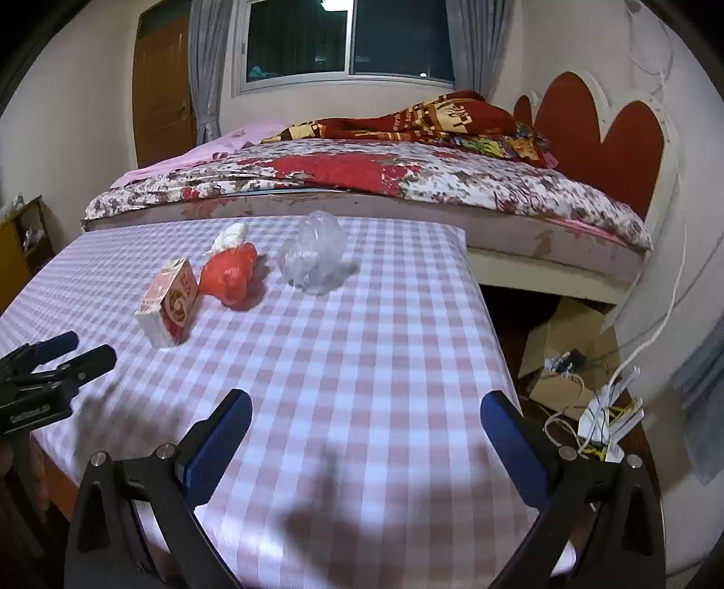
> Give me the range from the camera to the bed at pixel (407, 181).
52.3 centimeters.
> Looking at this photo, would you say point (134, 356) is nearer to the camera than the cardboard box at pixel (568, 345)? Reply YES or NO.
YES.
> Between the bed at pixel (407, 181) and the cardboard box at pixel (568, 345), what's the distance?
75.6 centimeters.
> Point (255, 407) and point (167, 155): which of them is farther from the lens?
Point (167, 155).
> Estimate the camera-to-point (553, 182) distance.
52.8 centimeters.
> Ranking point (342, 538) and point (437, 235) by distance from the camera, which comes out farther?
Point (437, 235).
